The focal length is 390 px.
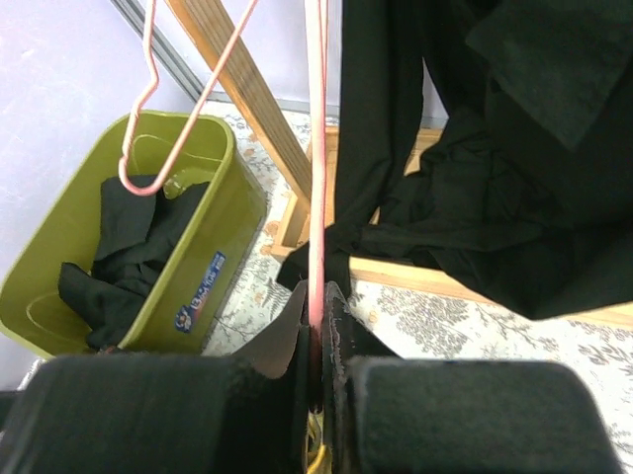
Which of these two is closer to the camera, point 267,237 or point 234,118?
point 267,237

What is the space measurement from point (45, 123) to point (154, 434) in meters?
0.799

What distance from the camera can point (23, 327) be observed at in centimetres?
52.6

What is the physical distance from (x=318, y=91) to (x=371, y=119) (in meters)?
0.424

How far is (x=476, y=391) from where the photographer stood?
0.105ft

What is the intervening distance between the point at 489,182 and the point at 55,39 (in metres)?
0.718

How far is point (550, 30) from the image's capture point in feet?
0.573

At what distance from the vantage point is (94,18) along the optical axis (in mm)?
670

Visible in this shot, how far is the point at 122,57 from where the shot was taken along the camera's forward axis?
729mm

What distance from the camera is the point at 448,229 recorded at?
0.495 m

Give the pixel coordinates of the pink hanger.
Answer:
(316, 148)

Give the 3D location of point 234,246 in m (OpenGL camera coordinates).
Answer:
(-0.129, -0.007, -0.588)

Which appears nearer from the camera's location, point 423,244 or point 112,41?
point 423,244

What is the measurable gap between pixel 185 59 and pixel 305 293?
0.846m

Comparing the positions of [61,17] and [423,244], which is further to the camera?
[61,17]

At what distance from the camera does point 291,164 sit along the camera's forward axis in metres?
0.526

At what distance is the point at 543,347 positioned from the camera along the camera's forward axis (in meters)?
0.450

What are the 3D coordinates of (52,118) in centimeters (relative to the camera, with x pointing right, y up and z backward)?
(-46.0, 21.3, -65.9)
